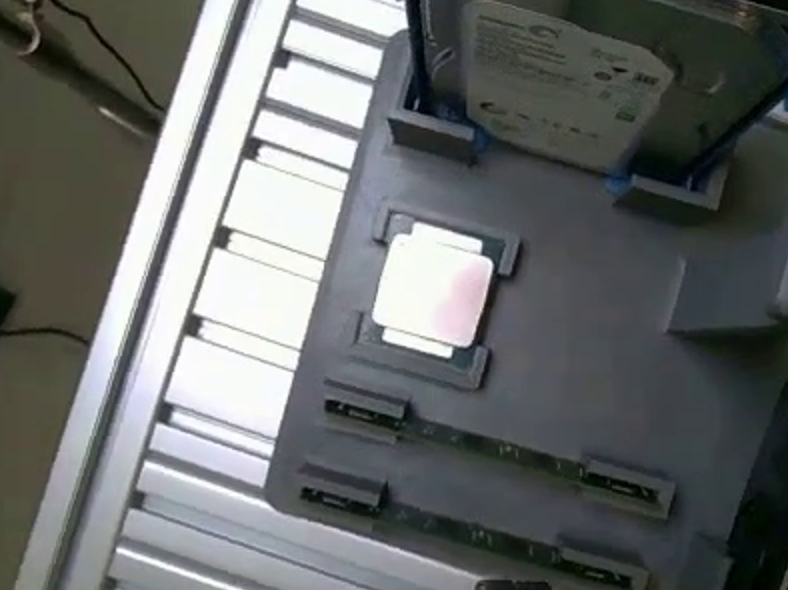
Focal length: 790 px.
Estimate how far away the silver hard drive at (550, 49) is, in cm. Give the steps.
Actual size ~ 10.0 cm
Edge pixels: (425, 29), (782, 88)
Size in the image = sqrt((782 - 425)**2 + (88 - 29)**2) = 362 px
Depth = focal length * actual size / size in the image = 790 * 10.0 / 362 = 21.8 cm
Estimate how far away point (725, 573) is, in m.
0.29
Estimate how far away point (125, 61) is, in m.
1.16
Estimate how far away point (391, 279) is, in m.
0.31
